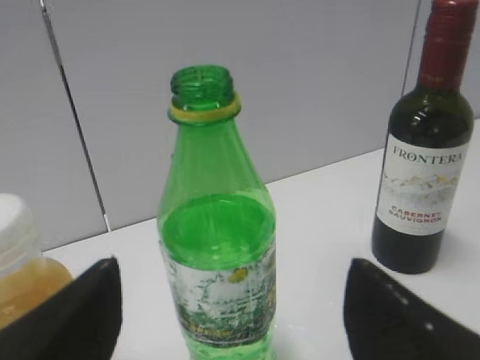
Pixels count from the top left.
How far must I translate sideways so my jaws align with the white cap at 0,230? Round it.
left 0.11 m
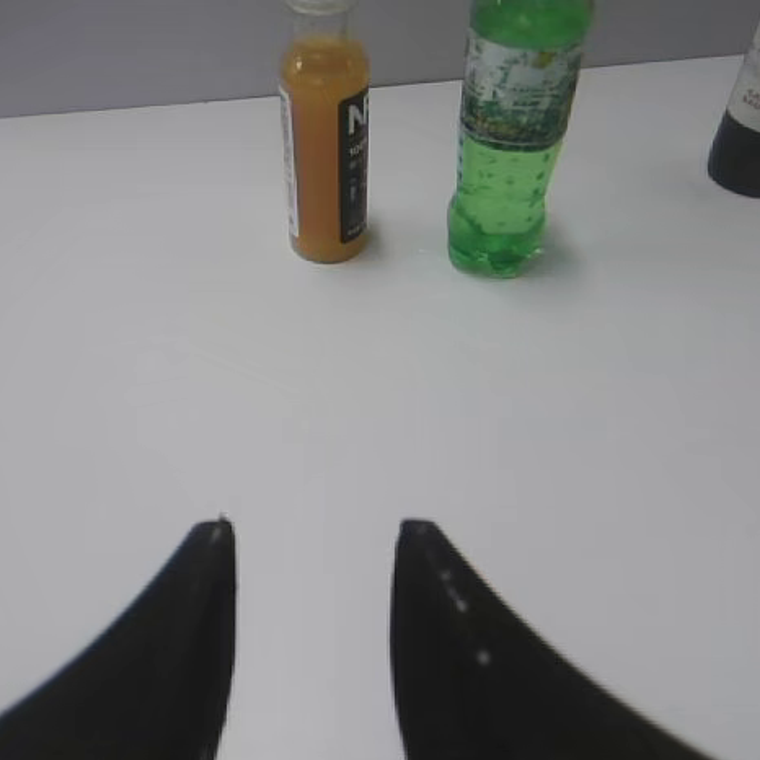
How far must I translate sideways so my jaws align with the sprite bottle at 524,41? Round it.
right 0.10 m
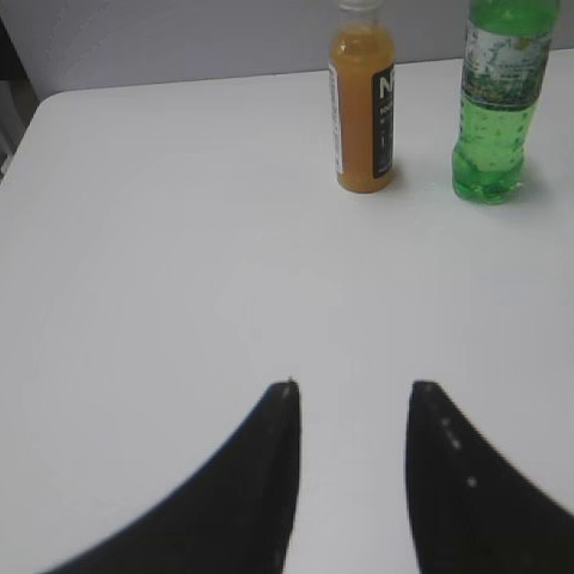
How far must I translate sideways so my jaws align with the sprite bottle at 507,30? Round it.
right 0.10 m
